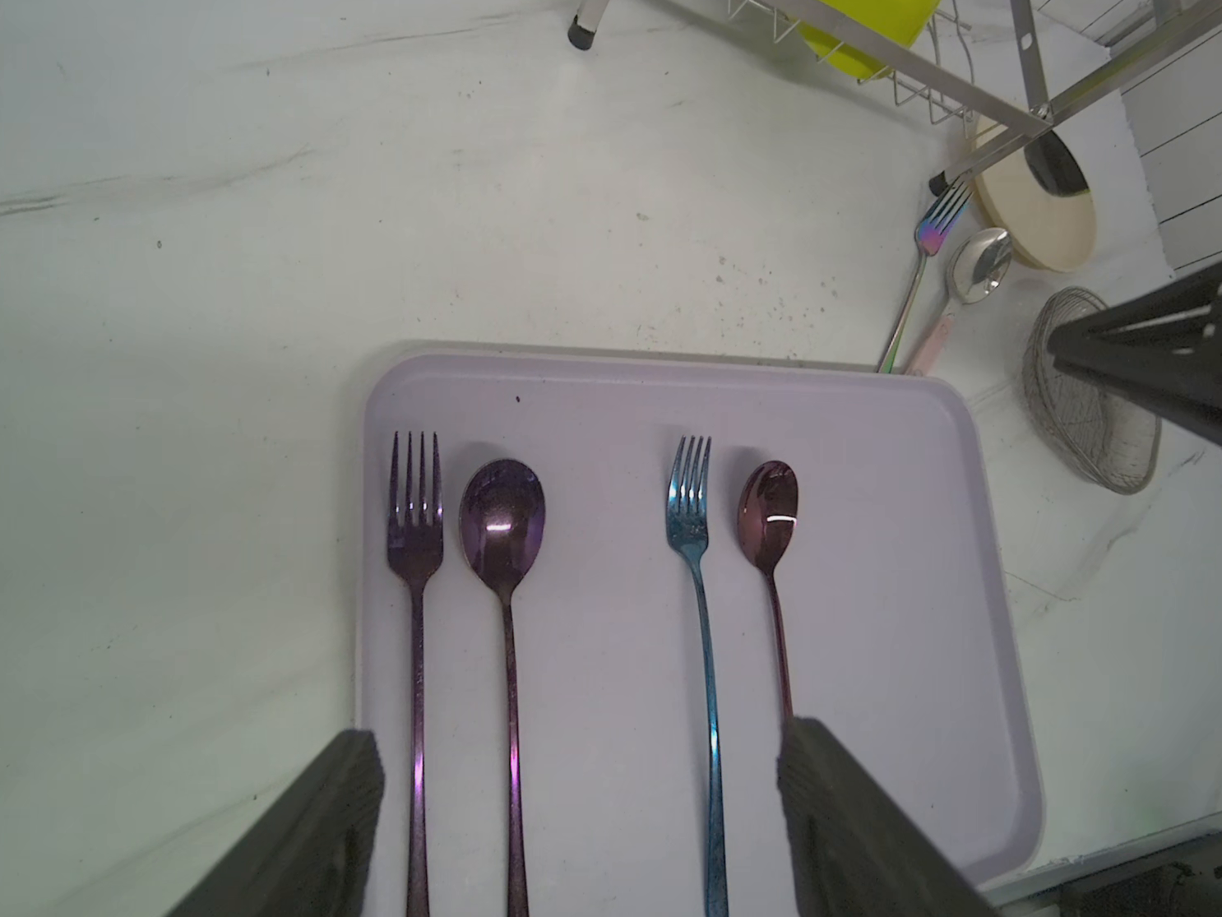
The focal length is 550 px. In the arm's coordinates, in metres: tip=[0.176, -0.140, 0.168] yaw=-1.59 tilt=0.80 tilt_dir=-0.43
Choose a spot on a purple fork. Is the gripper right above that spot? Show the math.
Purple fork: at (418, 516)
Going straight down, the gripper lands at: (404, 645)
Gap right in the image ~ 0.002 m
Gap up in the image ~ 0.050 m
Image right, in the arm's axes = (cos(yaw), sin(yaw)) = (cos(-1.59), sin(-1.59)) = (-0.019, -1.000)
Image up, in the arm's axes = (-sin(yaw), cos(yaw)) = (1.000, -0.019)
Move = gap right * image right + gap up * image up = 0.002 * (-0.019, -1.000) + 0.050 * (1.000, -0.019) = (0.050, -0.003) m
Goal = tip + move = (0.176, -0.140) + (0.050, -0.003) = (0.226, -0.143) m
Length of the move = sqrt(0.050**2 + (-0.003)**2) = 0.050 m
Lined up (within 0.02 m)? 0.050 >= 0.02, so no
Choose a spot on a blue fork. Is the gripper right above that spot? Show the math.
Blue fork: at (692, 460)
Going straight down, the gripper lands at: (404, 645)
Gap right in the image ~ 0.147 m
Gap up in the image ~ 0.083 m
Image right, in the arm's axes = (cos(yaw), sin(yaw)) = (cos(-1.59), sin(-1.59)) = (-0.019, -1.000)
Image up, in the arm's axes = (-sin(yaw), cos(yaw)) = (1.000, -0.019)
Move = gap right * image right + gap up * image up = 0.147 * (-0.019, -1.000) + 0.083 * (1.000, -0.019) = (0.080, -0.149) m
Goal = tip + move = (0.176, -0.140) + (0.080, -0.149) = (0.256, -0.289) m
Length of the move = sqrt(0.080**2 + (-0.149)**2) = 0.169 m
Lined up (within 0.02 m)? 0.169 >= 0.02, so no
